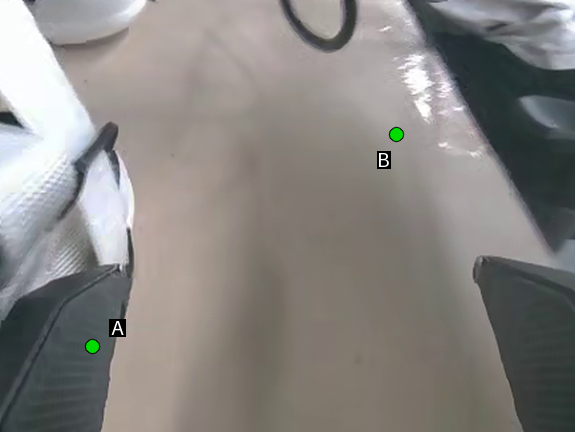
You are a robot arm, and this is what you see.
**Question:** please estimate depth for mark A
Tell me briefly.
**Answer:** Maybe 7.9 centimeters.

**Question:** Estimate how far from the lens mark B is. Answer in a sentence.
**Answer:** It's about 28.6 centimeters away.

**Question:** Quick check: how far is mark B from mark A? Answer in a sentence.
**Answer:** That's roughly 23.4 centimeters.

